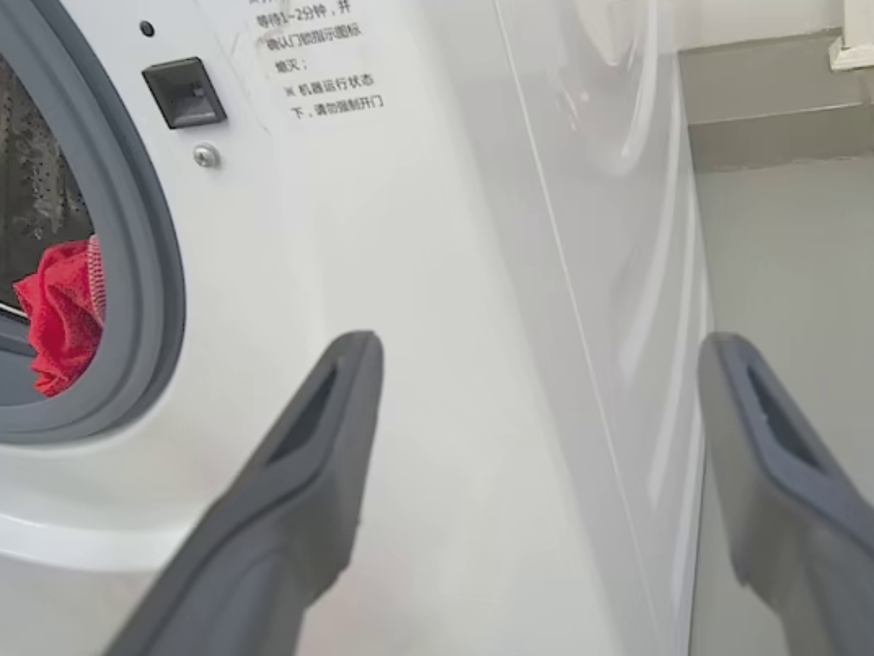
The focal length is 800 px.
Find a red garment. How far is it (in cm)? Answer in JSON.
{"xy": [62, 294], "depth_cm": 34.8}
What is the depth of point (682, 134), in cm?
59.7
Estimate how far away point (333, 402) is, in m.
0.085
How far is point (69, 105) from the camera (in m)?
0.256
